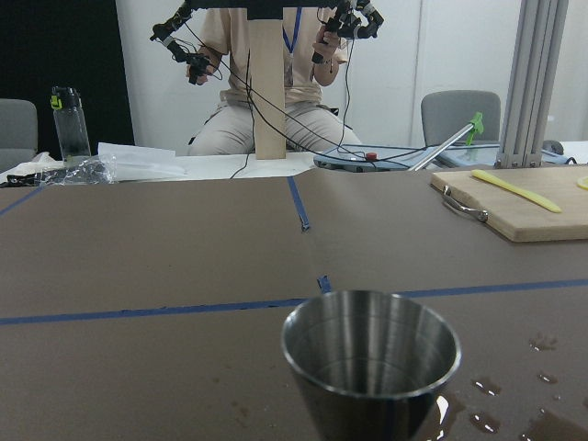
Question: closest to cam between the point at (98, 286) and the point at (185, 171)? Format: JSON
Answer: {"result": "point at (98, 286)"}

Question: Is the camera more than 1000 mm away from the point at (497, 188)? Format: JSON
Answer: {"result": false}

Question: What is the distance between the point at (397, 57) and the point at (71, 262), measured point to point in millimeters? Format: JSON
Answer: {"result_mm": 2488}

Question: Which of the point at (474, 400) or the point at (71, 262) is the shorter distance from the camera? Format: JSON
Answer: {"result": "point at (474, 400)"}

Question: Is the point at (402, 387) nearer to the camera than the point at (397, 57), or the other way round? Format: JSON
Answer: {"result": "point at (402, 387)"}

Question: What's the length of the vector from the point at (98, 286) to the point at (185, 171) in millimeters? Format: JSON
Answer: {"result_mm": 836}

